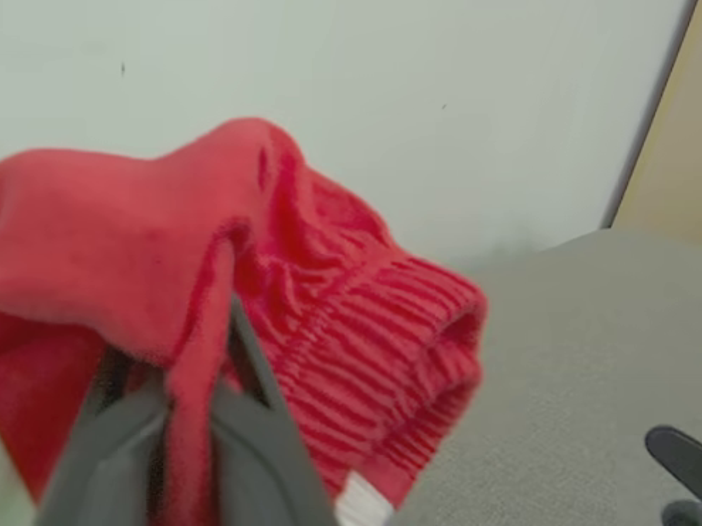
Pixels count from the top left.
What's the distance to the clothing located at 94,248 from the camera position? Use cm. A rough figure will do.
Approximately 9 centimetres
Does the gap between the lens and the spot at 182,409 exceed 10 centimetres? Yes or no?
No
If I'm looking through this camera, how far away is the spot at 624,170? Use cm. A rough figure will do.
Approximately 181 centimetres
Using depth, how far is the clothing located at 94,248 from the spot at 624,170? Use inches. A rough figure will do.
Approximately 73 inches
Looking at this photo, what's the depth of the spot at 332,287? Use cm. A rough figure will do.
Approximately 12 centimetres
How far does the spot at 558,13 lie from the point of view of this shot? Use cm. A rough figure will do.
Approximately 120 centimetres
